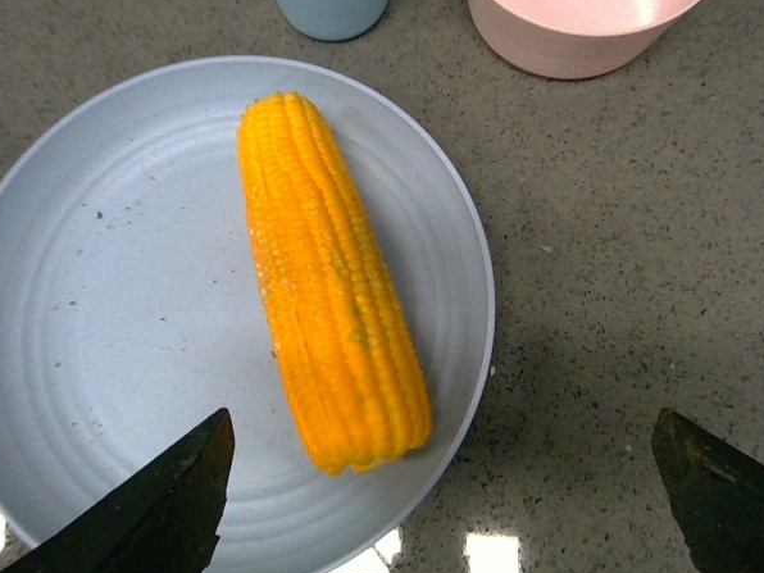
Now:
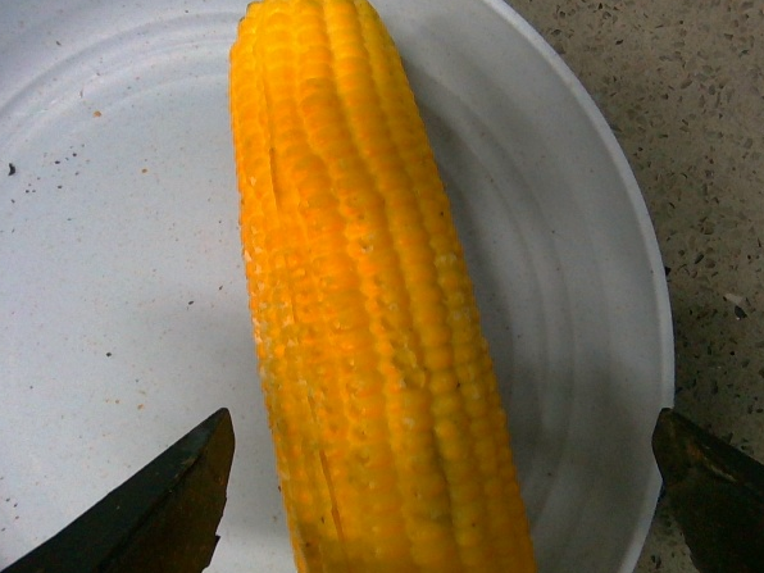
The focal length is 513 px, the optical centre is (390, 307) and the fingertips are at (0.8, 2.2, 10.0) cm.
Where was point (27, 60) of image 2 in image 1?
[113, 151]
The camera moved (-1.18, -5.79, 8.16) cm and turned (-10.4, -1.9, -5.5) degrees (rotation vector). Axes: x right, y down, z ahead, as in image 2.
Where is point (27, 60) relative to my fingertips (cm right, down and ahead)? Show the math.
In image 1: (113, 151)
Lens distortion: small
Without the rotation = (113, 151) rotated by (10.4, 1.9, 5.5) degrees = (135, 18)
Parallax in x = 135 - 27 = 108 px
Pixels from centre = 135 - 390 = -255 px
Depth = (focal length · move right - pixels from centre · move ahead) / parallax = (513 · (-1.18) - (-255) · 8.16) / 108 = (-605.34 - (-2080.8)) / 108 = 1475.46 / 108 = 13.7 cm
Right of the camera = (x - centre x) · depth / focal length = (27 - 390) · 13.7 / 513 = -9.7 cm
Down from the camera = (y - centre y) · depth / focal length = (60 - 307) · 13.7 / 513 = -6.6 cm
Offset = (right, down, depth) - fingertips = (-9.7, -6.6, 13.7) - (0.8, 2.2, 10.0) = (-10.5, -8.8, 3.7) cm
Would closing now pinch that exact spot? no
